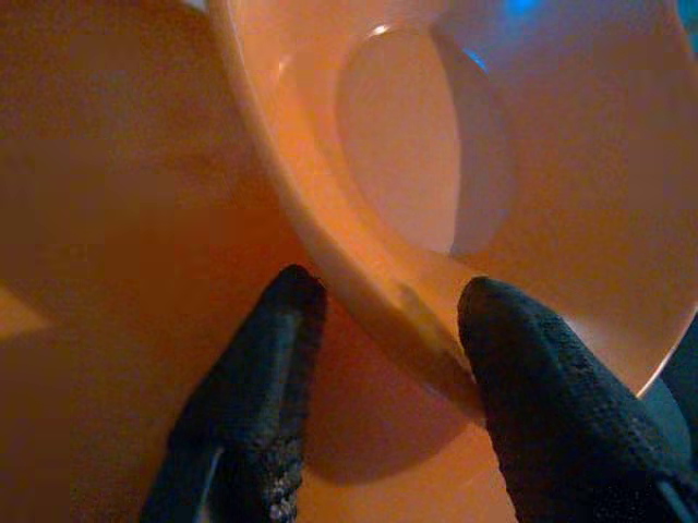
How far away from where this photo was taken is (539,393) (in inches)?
2.61

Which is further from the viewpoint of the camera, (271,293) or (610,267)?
(610,267)

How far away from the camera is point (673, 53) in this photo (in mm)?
172

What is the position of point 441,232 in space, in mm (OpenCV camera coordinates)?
(31, -11, 153)

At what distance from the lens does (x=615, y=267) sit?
0.537 feet

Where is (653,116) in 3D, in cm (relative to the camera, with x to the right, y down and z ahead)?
(12.3, -6.0, 17.6)

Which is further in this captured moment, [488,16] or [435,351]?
[488,16]

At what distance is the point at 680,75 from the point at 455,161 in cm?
9.9

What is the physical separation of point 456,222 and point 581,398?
102 mm

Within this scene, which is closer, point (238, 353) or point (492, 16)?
point (238, 353)

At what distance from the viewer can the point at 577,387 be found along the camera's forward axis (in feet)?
0.205

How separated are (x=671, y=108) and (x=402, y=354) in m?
0.166

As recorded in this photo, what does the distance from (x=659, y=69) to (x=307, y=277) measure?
0.586 feet

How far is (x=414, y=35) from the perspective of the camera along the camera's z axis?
16.6cm

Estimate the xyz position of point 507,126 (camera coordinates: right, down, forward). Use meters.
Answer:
(0.066, -0.058, 0.184)

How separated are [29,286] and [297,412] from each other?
0.070 metres

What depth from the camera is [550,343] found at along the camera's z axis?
6.9 cm

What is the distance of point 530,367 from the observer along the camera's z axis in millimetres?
69

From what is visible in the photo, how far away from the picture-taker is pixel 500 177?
0.176 metres

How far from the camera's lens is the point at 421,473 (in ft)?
0.385

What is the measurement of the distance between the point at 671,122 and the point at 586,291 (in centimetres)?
8.0
